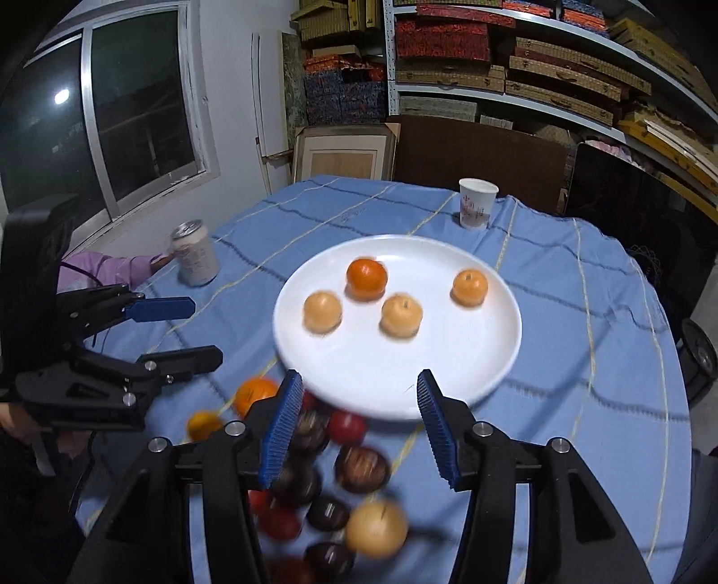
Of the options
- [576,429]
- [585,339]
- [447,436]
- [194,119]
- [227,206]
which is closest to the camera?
[447,436]

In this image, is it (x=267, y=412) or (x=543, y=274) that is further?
(x=543, y=274)

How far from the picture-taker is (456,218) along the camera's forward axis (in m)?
0.50

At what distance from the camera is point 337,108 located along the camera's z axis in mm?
1324

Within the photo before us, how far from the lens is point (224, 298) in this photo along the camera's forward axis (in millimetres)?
351

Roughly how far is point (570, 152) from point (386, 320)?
1.25 metres

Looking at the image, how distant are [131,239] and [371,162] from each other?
4.062 feet

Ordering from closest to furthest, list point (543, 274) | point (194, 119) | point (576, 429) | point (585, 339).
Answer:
point (576, 429) < point (585, 339) < point (543, 274) < point (194, 119)

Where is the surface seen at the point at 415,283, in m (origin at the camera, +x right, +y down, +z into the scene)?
(0.069, -0.028, 0.341)

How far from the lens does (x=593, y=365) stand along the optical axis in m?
0.21

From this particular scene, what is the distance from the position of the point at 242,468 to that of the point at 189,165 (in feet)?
5.11

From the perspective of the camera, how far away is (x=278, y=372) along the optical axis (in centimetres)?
26.2

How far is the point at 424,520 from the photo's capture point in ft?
0.50

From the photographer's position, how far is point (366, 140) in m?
1.24

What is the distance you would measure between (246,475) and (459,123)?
4.613 feet

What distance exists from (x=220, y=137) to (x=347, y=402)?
1.49 meters

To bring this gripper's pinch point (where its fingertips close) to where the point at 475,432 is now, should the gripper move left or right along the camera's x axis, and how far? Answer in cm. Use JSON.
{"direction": "right", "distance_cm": 3.4}

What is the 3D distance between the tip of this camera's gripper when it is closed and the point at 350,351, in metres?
0.14

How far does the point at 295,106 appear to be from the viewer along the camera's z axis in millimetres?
1355

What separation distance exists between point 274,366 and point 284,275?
0.512 feet

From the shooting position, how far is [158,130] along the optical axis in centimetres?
87.3

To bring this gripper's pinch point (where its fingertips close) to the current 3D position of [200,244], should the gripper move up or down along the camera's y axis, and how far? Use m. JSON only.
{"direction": "up", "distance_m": 0.126}

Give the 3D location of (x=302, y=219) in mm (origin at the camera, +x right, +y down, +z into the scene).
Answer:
(-114, -171, 517)

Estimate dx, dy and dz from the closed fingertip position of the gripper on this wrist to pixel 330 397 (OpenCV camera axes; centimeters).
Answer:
(-2.4, 3.2, 7.1)

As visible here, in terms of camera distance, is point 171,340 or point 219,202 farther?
point 219,202

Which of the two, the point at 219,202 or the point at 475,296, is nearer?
the point at 475,296

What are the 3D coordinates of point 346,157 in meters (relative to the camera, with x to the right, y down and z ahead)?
(-0.076, -0.795, 1.331)
